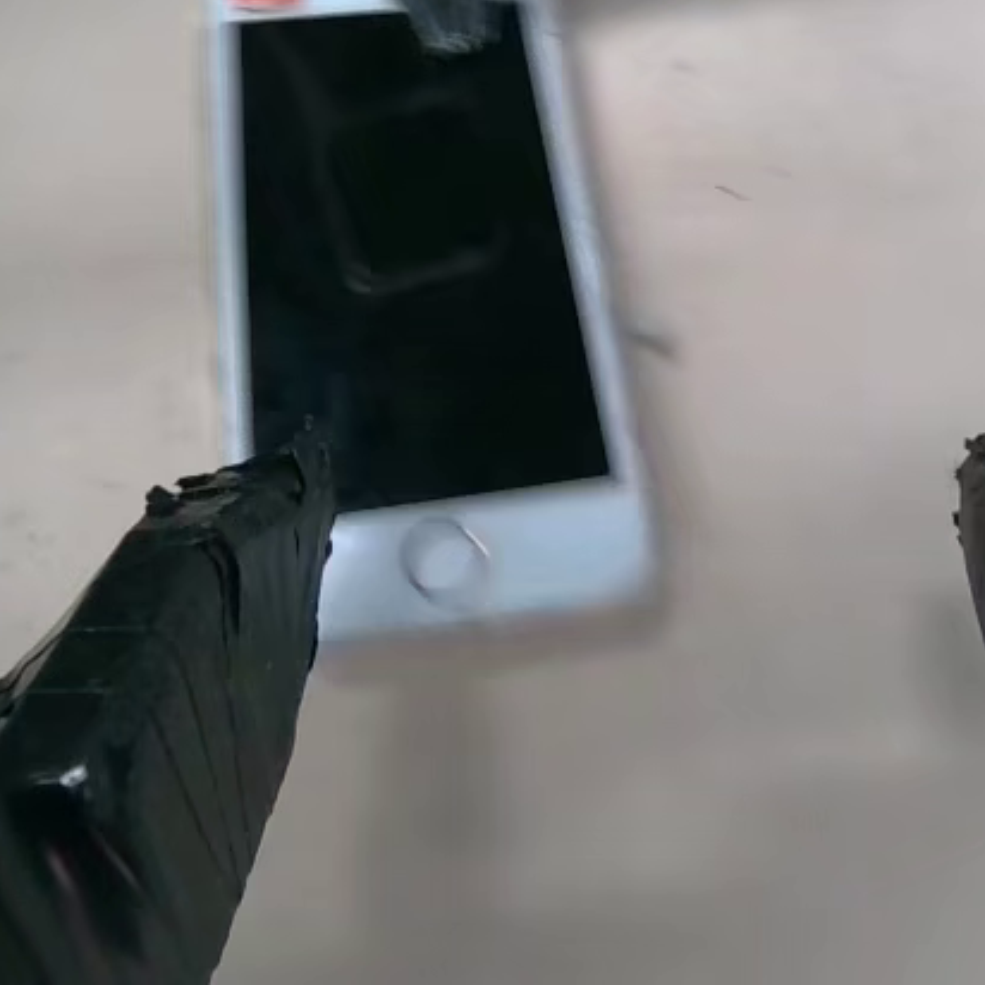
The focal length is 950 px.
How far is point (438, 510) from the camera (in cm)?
13.3
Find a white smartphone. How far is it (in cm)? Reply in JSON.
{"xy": [414, 292], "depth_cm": 14.3}
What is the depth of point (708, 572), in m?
0.139
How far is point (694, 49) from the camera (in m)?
0.165
